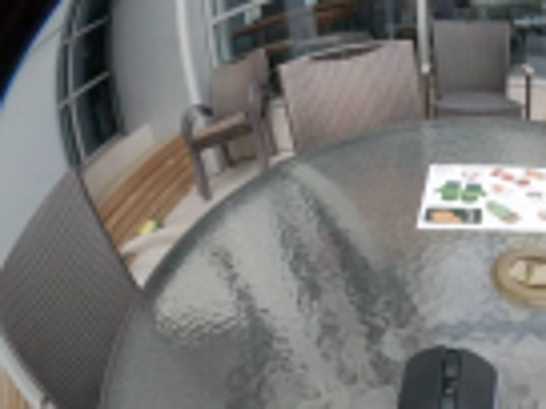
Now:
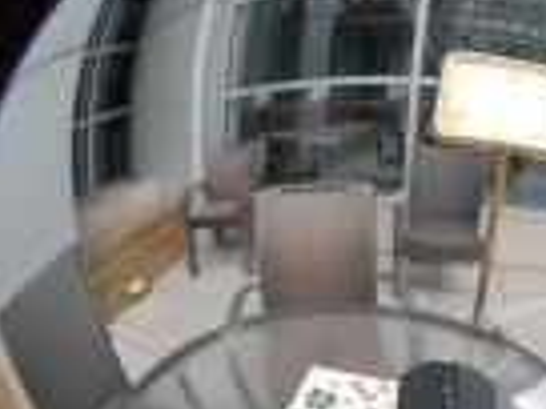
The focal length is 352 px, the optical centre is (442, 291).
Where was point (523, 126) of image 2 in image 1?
out of view
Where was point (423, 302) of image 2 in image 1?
hidden
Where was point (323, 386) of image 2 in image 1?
[457, 179]
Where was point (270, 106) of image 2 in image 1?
[261, 20]
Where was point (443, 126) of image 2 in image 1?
out of view
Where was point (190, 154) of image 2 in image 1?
[185, 83]
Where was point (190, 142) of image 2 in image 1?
[183, 72]
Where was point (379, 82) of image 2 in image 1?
out of view
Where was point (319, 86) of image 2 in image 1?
out of view
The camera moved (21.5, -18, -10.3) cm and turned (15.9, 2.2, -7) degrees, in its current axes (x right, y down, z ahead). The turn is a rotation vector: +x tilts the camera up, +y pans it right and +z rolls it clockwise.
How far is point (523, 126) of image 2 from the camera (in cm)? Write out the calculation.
Match in image 1: out of view, so can't triangulate
Depth ≈ 91.5 cm
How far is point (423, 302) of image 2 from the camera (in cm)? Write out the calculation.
Match in image 1: hidden, so can't triangulate
Depth ≈ 234.3 cm
